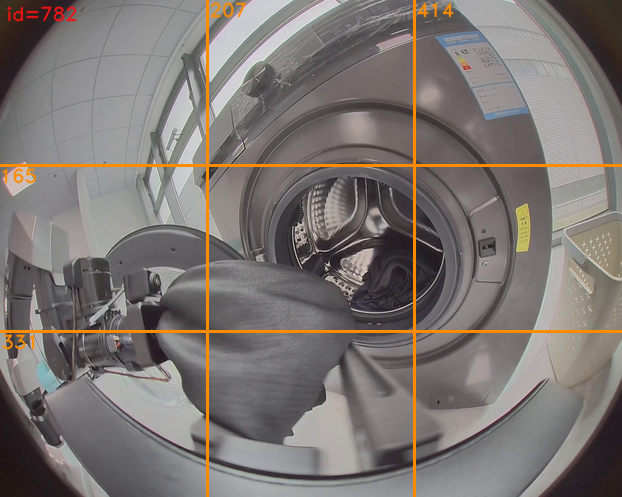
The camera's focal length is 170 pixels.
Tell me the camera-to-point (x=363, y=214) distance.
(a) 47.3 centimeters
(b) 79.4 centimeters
(a)
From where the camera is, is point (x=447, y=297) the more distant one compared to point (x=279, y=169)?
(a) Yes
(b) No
(b)
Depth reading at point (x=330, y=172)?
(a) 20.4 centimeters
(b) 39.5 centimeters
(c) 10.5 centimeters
(a)
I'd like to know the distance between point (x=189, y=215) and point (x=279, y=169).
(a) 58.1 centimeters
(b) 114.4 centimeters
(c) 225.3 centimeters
(c)
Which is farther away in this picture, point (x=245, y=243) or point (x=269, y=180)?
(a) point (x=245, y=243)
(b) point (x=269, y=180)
(a)
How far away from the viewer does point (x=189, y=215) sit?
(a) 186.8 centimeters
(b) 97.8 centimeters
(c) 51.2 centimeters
(a)
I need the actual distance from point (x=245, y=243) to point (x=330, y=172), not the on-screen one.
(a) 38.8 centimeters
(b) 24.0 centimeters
(b)
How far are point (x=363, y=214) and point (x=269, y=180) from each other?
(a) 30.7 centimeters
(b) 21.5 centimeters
(a)
